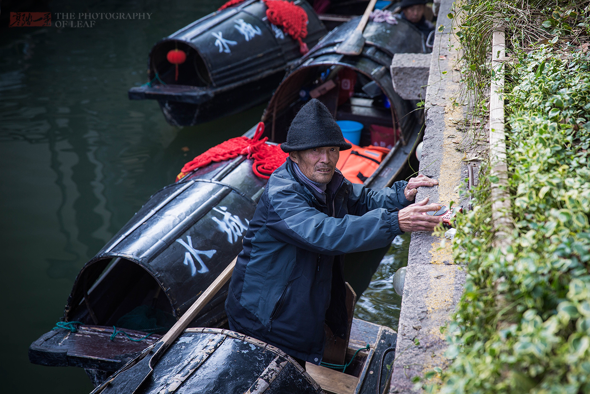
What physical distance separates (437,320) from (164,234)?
243 centimetres

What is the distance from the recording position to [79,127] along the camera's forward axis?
25.4 feet

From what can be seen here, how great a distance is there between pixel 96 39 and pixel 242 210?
30.9 feet

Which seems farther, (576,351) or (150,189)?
(150,189)

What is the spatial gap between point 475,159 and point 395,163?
8.26 feet

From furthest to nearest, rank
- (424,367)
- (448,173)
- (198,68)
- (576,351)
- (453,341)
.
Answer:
(198,68), (448,173), (424,367), (453,341), (576,351)

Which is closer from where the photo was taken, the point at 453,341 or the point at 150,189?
the point at 453,341

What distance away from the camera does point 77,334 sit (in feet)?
10.6

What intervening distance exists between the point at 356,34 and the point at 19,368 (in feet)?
16.4

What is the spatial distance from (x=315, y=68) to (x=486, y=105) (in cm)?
484

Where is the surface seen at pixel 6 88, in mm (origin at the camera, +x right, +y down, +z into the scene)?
(-5736, -2143, 8781)

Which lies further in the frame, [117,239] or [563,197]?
[117,239]

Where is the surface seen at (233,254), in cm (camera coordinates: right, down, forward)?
(-50, 48, 365)

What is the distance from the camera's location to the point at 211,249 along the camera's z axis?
11.7 feet

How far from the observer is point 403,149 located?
16.5ft

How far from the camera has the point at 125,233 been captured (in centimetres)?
362

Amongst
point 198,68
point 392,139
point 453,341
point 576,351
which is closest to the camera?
point 576,351

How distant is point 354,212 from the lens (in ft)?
8.36

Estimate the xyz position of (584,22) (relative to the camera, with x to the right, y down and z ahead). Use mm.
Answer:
(1604, -964, 2451)

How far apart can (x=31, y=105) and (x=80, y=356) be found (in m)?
7.01

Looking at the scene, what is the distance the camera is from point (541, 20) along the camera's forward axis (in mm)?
2654

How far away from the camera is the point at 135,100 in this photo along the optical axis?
807 centimetres

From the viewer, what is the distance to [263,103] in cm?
816
